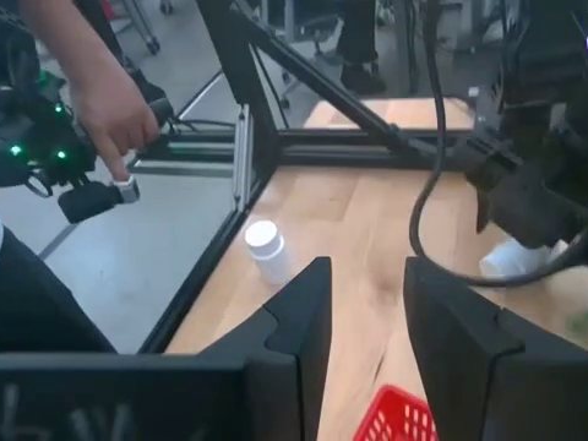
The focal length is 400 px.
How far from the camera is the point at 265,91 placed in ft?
1.853

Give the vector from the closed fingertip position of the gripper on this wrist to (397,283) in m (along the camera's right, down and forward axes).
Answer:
(0.092, 0.050, 0.314)

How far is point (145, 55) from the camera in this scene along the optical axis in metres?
4.099

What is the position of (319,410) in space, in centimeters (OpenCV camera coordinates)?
(0.6, 4.2, 8.8)

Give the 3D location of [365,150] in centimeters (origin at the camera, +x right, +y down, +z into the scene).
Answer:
(10.7, -10.4, 58.3)

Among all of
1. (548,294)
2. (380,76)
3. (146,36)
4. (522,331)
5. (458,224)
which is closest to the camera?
(522,331)

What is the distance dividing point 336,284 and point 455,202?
0.603ft

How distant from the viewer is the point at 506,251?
37.3 centimetres

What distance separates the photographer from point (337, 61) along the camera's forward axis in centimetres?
239.2

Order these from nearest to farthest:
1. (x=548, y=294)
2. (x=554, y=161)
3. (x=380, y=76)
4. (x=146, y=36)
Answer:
(x=554, y=161) → (x=548, y=294) → (x=380, y=76) → (x=146, y=36)

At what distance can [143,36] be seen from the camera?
13.037ft

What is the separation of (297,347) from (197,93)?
3.432 m

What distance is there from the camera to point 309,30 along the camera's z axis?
2.316 meters

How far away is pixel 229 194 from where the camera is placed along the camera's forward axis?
668 mm

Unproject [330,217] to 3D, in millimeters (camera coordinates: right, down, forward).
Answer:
(49, -4, 524)

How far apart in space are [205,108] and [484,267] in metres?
2.939

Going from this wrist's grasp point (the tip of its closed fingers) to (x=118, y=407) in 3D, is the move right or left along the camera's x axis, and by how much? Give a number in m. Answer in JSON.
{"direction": "left", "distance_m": 0.036}

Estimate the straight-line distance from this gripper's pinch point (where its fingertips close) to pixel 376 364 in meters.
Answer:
0.288

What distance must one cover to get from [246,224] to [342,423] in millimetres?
300

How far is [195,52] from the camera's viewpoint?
3.815 metres

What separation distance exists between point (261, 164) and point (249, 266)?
0.185 metres

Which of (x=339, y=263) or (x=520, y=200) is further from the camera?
(x=339, y=263)

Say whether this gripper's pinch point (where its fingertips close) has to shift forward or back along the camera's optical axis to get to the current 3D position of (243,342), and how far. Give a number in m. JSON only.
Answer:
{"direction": "back", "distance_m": 0.044}

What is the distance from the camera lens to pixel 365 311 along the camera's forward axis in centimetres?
40.8

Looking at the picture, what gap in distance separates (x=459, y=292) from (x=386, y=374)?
0.309 meters

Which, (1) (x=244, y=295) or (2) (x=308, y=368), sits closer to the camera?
(2) (x=308, y=368)

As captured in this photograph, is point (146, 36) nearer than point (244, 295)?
No
